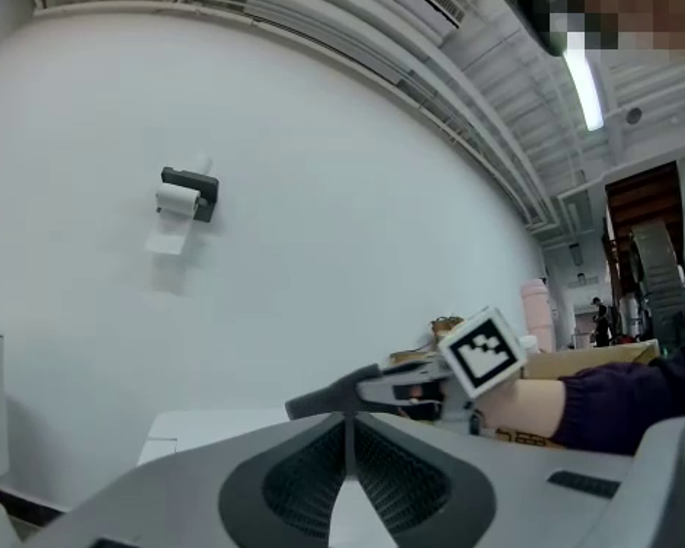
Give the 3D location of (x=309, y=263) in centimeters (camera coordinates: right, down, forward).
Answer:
(-11.7, -3.7, 76.9)

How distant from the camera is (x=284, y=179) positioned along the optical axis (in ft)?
2.69

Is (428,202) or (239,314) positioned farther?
(428,202)

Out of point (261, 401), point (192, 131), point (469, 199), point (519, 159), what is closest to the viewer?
point (261, 401)

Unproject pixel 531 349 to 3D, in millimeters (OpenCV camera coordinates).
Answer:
(504, 184, 446)

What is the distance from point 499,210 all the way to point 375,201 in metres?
1.99

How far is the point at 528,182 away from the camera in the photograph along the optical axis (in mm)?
2269

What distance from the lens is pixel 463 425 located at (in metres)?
0.17

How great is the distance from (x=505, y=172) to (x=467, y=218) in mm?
1474

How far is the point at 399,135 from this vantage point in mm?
1384

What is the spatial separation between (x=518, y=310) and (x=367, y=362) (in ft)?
6.29

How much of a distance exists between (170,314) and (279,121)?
0.90m

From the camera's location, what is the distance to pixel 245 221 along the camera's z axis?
697mm

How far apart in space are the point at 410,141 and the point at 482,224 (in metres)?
0.92

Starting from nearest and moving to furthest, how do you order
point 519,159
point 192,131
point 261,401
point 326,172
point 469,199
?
point 261,401 < point 192,131 < point 326,172 < point 469,199 < point 519,159

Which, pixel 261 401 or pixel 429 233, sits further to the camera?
pixel 429 233

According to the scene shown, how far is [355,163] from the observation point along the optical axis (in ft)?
3.46

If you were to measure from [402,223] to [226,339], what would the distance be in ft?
3.08

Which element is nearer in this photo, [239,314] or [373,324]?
[239,314]

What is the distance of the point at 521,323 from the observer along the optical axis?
1.75 meters

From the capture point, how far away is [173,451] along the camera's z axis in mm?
208

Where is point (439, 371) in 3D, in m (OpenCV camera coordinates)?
(0.101, 0.099, 0.199)

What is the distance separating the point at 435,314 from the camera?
1043 millimetres
